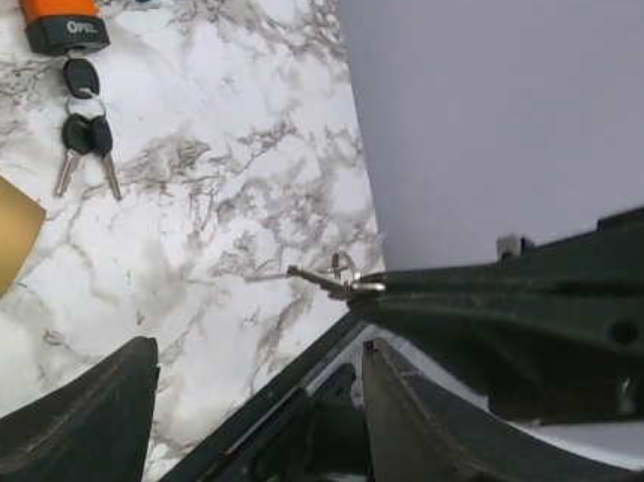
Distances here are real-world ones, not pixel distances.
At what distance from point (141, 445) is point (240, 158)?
15.45 inches

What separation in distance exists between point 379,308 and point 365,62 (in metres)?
0.601

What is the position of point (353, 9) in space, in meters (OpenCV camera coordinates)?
(0.037, -0.278, 0.728)

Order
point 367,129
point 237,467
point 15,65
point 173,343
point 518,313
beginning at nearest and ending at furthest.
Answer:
point 518,313, point 15,65, point 173,343, point 237,467, point 367,129

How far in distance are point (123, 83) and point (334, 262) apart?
0.981 ft

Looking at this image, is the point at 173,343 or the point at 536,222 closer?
the point at 173,343

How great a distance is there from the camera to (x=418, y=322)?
193mm

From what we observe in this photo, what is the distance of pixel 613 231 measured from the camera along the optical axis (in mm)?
196

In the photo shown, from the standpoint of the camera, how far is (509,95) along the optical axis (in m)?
0.678

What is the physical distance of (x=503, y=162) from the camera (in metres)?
0.698

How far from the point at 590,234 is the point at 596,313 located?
1.07 inches

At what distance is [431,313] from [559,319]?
39 mm

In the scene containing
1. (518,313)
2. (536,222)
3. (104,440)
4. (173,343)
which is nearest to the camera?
(104,440)

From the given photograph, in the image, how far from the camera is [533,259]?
194 mm

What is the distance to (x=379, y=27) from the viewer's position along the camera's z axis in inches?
28.41

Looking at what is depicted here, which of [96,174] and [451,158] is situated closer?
[96,174]

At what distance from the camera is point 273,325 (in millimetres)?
524

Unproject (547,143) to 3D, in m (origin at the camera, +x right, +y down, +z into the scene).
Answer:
(0.249, -0.107, 0.674)

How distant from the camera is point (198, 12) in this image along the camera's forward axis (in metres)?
0.469

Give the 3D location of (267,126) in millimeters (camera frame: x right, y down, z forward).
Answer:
(-50, -104, 544)

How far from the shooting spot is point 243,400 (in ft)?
1.561

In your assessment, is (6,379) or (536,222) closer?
(6,379)
